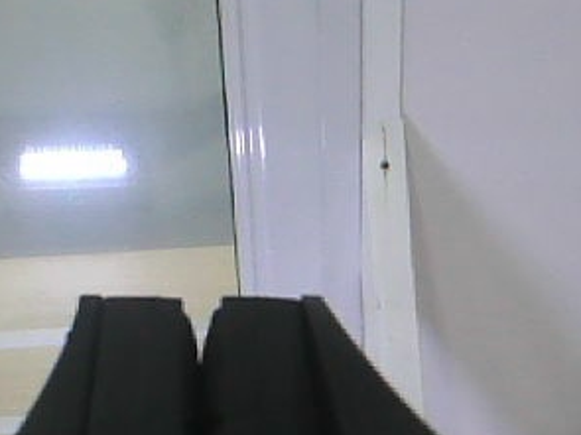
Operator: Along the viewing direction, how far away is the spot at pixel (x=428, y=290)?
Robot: 89.1 cm
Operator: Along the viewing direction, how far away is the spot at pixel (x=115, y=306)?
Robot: 11.5 cm
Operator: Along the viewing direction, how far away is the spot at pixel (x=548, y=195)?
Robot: 84.7 cm
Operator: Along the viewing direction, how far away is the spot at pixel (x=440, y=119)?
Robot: 80.2 cm
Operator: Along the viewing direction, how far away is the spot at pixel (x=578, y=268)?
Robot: 88.9 cm
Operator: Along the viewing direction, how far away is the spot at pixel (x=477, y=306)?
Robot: 90.4 cm
